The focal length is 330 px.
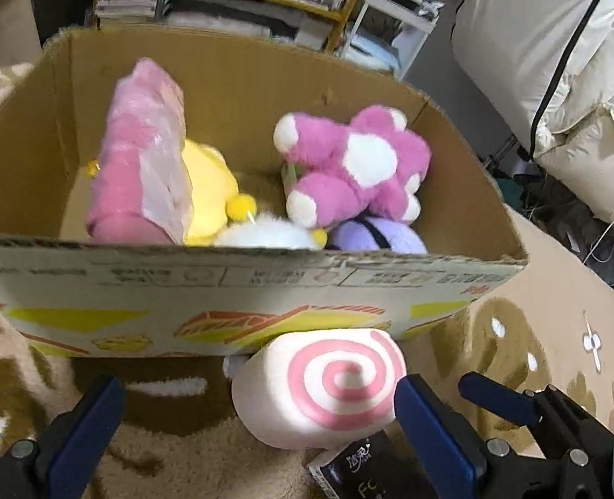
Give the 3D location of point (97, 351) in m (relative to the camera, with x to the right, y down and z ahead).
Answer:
(-0.097, 0.047, 0.128)

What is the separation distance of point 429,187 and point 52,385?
0.863 ft

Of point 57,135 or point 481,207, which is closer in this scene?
point 57,135

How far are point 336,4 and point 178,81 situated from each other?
0.838 meters

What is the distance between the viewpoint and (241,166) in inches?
9.41

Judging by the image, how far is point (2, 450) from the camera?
0.090m

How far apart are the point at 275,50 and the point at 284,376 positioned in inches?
6.79

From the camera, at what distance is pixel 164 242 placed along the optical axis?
0.103 metres

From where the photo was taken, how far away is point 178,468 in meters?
0.131

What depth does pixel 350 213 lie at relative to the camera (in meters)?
0.185

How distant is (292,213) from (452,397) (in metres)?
0.182

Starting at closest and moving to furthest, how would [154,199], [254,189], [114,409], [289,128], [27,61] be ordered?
[114,409], [154,199], [289,128], [254,189], [27,61]

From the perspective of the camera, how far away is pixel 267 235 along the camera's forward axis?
0.159 meters

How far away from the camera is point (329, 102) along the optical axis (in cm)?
20.9

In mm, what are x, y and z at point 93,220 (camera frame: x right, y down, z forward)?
(-67, -11, 90)

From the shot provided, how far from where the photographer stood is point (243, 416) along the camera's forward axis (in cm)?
14.7

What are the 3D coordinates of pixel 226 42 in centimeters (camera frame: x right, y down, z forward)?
(-4.0, -11.7, 15.6)

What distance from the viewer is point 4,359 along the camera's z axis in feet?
0.369

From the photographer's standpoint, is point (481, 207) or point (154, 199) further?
point (481, 207)

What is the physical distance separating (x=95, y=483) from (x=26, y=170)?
0.155 m

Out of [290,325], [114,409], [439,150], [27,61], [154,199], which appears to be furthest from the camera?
[27,61]

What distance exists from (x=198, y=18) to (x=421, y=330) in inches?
37.54

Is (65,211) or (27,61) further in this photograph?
(27,61)
